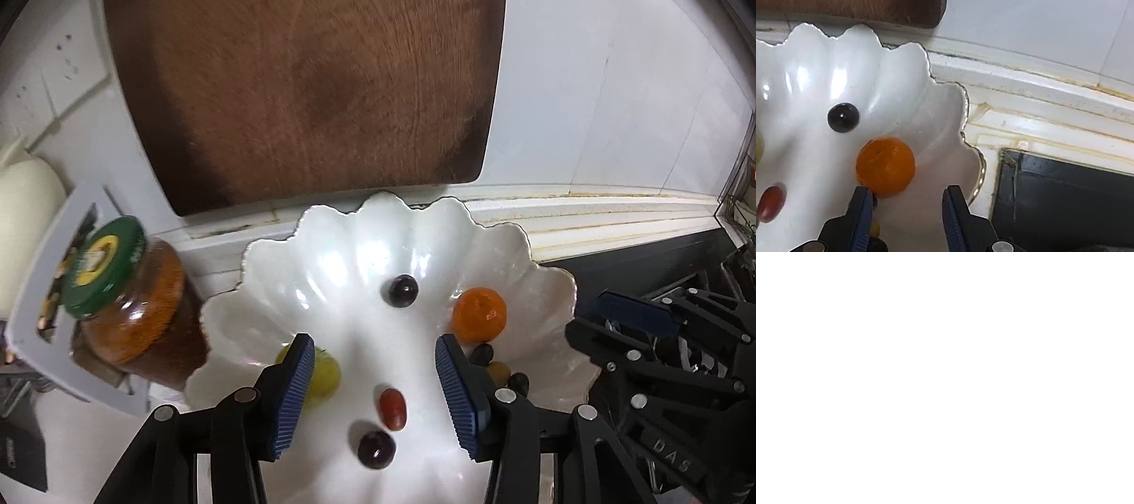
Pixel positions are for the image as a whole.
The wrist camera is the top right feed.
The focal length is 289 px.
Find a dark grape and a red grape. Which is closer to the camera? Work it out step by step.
Dark grape: pixel (843, 116), depth: about 25.0 cm
Red grape: pixel (771, 203), depth: about 20.4 cm
Compare the depths: 20.4 < 25.0
Answer: red grape
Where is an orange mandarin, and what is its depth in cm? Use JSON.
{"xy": [885, 167], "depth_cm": 20.2}
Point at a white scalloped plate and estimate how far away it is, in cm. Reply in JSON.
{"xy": [809, 75], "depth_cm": 28.3}
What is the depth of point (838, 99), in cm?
28.3
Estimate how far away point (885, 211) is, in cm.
21.2
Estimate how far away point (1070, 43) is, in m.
0.22
